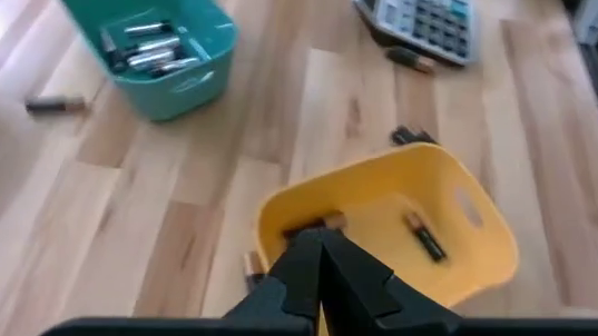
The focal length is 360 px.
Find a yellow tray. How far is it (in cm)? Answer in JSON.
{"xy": [412, 179], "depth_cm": 28.2}
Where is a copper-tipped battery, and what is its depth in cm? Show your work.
Location: (412, 219)
Edges: (407, 212), (441, 259)
Size in pixels = √((441 - 407)² + (259 - 212)²) = 58 px
Real size ≈ 4.3 cm
Depth = focal length × real size / size in pixels = 360 × 4.3 / 58 = 26.7 cm
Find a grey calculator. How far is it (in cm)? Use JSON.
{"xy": [417, 13], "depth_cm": 37.8}
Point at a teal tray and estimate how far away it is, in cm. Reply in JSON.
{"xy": [127, 2], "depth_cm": 34.9}
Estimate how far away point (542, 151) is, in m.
0.34
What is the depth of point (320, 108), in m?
0.33
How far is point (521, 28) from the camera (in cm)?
42.8
